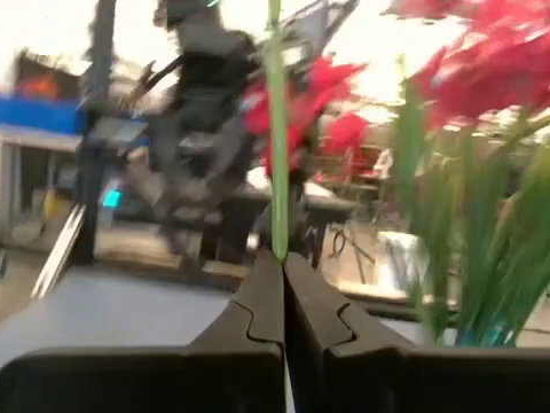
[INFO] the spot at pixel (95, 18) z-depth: 57.5 centimetres
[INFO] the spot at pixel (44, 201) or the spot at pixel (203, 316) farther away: the spot at pixel (44, 201)
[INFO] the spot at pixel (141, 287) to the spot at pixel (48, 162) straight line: 253.3 centimetres
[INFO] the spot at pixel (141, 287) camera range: 61.2 centimetres
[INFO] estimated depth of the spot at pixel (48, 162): 262.6 centimetres
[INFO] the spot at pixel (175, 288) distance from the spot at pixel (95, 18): 46.6 centimetres
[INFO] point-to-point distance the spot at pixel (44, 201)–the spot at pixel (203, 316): 266.6 centimetres
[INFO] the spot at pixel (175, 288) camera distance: 63.3 centimetres
